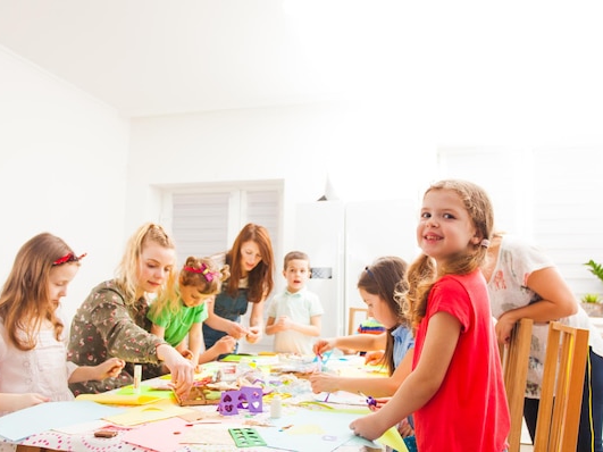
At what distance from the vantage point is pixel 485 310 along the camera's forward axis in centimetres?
126

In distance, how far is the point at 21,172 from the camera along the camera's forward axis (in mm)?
4106

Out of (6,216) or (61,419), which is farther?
(6,216)

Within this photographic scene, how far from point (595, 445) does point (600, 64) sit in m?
2.91

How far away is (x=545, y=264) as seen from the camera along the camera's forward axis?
1.88 m

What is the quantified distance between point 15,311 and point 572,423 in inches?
66.0

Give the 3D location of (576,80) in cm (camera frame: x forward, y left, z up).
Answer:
(396, -211, 112)

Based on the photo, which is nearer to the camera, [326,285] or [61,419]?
[61,419]

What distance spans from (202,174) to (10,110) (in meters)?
1.71

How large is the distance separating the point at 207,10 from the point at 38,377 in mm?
2454

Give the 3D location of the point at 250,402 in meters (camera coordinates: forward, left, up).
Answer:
(1.46, 0.14, -0.50)

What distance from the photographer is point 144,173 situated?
17.3 feet

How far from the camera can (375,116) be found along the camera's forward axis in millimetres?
4653

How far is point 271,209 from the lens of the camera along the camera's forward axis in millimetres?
5088

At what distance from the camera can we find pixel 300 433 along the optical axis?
4.13ft

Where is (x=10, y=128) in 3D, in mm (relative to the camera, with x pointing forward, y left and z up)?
(4025, 2256, 753)

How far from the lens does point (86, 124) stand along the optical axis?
482 cm

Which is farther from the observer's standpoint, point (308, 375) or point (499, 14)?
point (499, 14)

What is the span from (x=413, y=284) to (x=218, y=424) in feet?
2.21

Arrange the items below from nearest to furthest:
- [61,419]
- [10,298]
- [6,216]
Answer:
[61,419] < [10,298] < [6,216]

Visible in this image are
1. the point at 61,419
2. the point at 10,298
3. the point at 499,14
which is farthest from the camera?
the point at 499,14

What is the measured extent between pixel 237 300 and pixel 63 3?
2.17 metres

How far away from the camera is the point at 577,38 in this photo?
11.2ft
